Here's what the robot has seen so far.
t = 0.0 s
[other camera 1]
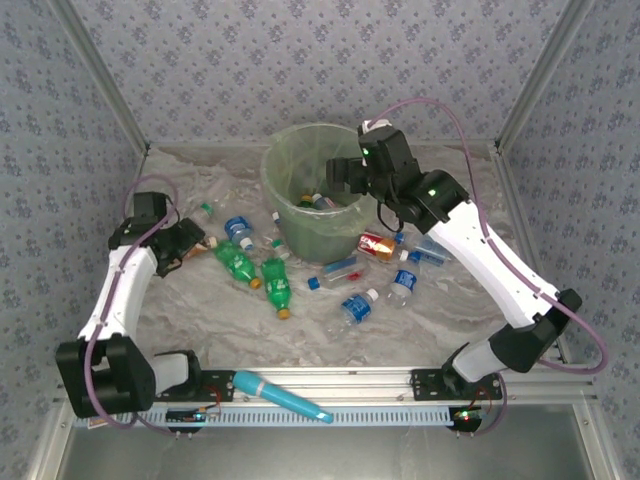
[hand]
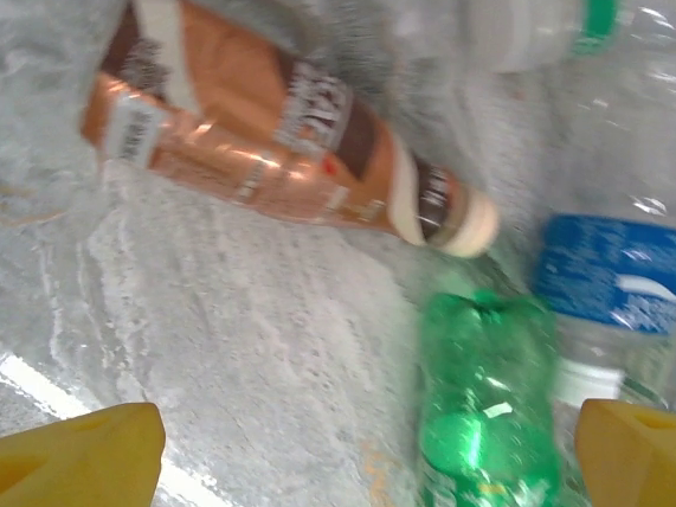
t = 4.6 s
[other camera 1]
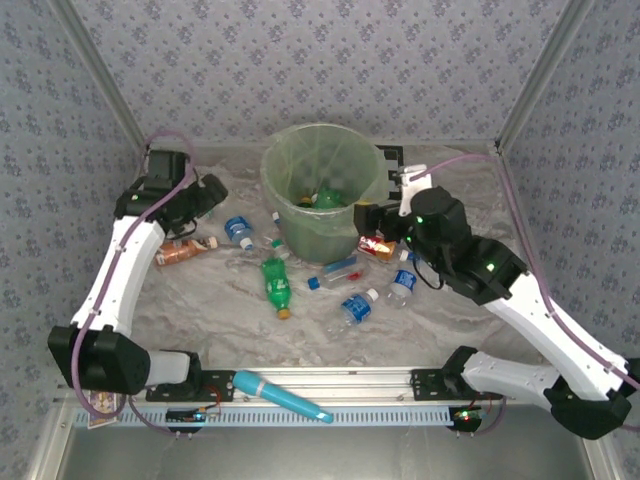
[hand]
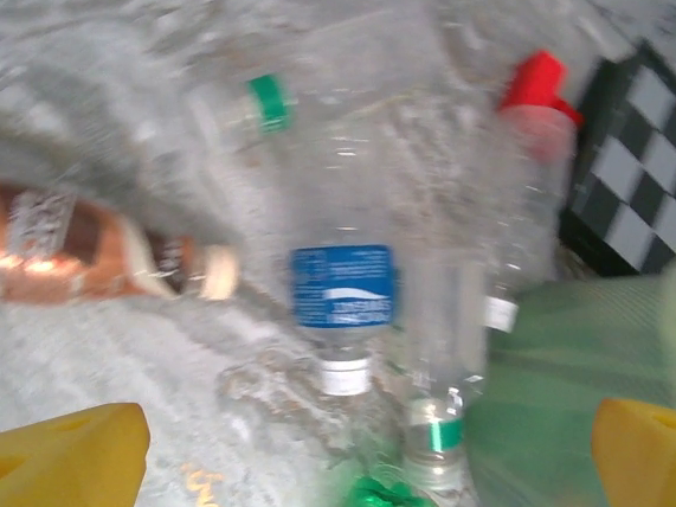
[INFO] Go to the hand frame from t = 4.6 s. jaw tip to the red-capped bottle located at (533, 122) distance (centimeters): 31.0
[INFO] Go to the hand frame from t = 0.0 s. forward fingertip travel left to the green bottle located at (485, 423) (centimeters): 7.3
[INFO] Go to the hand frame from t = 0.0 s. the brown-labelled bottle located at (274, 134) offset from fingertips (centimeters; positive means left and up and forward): (+3.0, +4.1, +8.4)
